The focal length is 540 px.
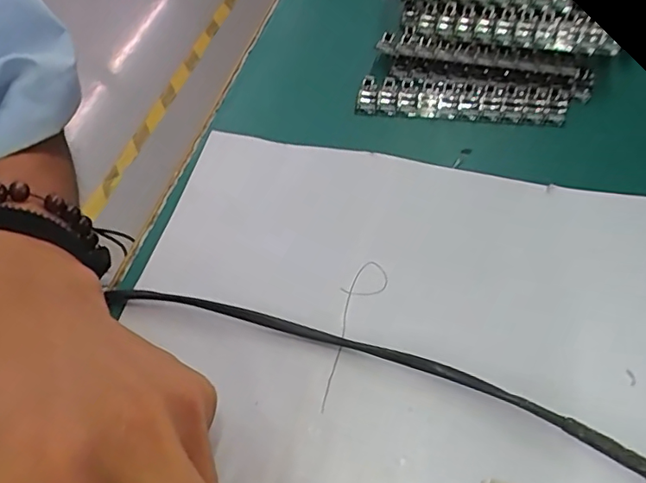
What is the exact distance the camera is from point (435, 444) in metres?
0.19

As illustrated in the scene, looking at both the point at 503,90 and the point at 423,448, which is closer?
the point at 423,448

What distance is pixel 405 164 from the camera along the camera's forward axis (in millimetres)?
268

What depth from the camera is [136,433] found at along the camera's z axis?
146 millimetres

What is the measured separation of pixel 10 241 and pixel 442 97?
22.3 centimetres

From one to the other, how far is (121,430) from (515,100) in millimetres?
250

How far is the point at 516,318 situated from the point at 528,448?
13.7 centimetres

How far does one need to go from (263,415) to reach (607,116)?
23.0 cm

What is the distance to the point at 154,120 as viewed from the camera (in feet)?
4.61

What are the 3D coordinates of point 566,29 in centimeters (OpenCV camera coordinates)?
(13.8, -12.0, 30.5)

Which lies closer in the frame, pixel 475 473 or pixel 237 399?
pixel 475 473

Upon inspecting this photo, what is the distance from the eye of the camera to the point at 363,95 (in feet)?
0.98

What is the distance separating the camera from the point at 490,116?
0.29 metres

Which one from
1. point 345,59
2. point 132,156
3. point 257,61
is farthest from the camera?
point 132,156

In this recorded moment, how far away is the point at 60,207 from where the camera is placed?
0.868 feet

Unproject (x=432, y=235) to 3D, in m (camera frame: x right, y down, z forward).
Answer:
(0.058, -0.003, 0.285)

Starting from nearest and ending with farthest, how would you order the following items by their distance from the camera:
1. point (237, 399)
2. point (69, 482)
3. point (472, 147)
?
point (69, 482)
point (237, 399)
point (472, 147)

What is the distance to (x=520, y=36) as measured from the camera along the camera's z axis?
0.30m

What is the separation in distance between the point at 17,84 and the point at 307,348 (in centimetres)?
22.2

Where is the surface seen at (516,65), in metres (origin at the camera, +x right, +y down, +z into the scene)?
(0.108, -0.098, 0.301)

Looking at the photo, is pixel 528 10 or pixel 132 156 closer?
pixel 528 10

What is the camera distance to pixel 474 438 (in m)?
0.19
